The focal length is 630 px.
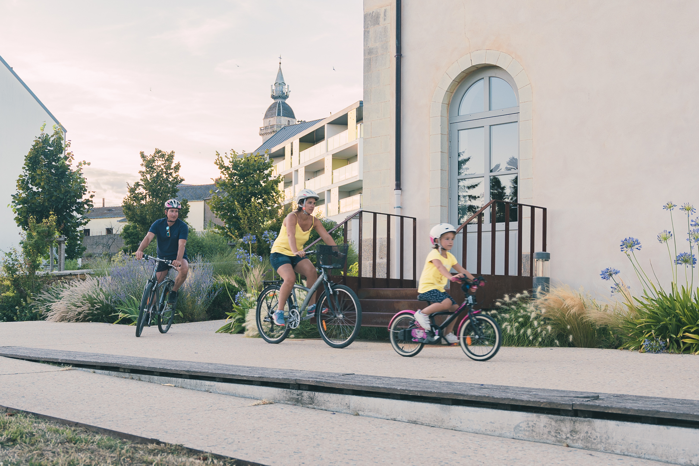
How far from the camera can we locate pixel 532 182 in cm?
880

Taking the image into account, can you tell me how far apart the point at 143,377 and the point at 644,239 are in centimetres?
620

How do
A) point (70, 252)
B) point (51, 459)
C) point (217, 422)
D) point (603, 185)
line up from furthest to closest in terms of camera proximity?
point (70, 252), point (603, 185), point (217, 422), point (51, 459)

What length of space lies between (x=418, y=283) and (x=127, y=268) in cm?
547

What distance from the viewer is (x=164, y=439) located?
2861mm

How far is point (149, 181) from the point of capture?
105ft

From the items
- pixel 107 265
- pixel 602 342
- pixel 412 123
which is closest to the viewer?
pixel 602 342

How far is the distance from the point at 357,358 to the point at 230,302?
6.99 m

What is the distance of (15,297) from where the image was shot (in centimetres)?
1404

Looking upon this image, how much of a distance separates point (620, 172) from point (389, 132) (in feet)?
12.0

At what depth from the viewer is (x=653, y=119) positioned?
25.9 feet

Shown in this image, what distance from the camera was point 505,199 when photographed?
371 inches

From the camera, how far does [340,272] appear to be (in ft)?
32.4

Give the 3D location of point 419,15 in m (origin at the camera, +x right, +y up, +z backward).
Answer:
(1.12, 3.47, -10.00)

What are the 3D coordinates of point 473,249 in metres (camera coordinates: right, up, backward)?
(1.91, -0.26, -9.69)

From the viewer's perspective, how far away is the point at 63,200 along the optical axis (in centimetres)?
1970

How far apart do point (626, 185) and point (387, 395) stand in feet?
18.9

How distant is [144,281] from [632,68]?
8.51m

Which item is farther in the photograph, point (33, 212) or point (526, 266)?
point (33, 212)

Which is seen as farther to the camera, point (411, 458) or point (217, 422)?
point (217, 422)

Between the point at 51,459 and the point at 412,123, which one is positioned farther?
the point at 412,123

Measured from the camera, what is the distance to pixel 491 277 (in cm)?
750

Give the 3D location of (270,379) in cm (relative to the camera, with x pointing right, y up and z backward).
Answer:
(-51, -93, -400)
